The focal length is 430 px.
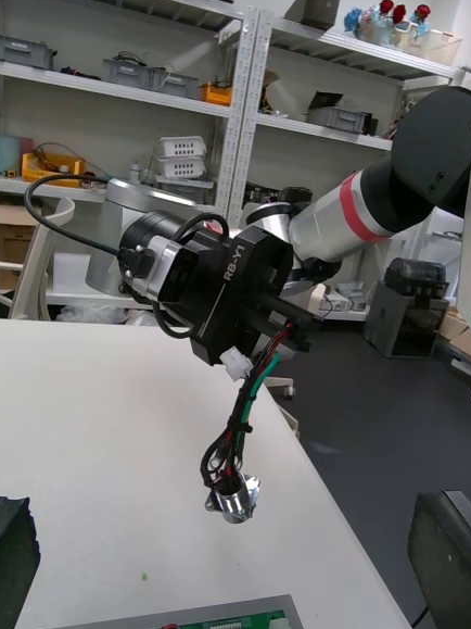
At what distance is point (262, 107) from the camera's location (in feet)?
10.262

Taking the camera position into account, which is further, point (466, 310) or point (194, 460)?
point (194, 460)

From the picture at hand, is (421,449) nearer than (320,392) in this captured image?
Yes

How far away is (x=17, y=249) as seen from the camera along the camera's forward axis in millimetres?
2725

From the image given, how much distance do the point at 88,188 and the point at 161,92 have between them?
31.04 inches

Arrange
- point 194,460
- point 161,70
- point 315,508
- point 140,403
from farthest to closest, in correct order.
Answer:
1. point 161,70
2. point 140,403
3. point 194,460
4. point 315,508

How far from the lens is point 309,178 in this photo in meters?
3.578

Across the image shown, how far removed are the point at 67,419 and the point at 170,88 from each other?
2662 millimetres

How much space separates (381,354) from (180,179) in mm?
2165

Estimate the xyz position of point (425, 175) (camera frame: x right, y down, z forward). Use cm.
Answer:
(18.3, -13.4, 40.8)

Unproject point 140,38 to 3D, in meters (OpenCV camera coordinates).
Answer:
(-0.652, -1.896, 2.906)

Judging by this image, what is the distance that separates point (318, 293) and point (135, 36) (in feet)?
7.451

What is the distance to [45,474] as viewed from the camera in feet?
1.946

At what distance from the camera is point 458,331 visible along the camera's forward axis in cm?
354.1

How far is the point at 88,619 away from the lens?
1.417ft

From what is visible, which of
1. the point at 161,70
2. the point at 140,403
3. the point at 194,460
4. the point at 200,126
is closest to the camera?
the point at 194,460

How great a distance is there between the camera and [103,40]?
285.0 centimetres

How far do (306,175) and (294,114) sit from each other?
48.5cm

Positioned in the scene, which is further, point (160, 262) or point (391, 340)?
point (391, 340)

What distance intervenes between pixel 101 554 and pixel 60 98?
3.076m

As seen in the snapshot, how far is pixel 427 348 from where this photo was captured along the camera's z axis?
145.71 inches

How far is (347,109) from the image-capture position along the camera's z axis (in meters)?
3.432

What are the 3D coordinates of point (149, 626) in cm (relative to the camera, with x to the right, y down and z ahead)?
(-5.7, 20.7, 27.9)
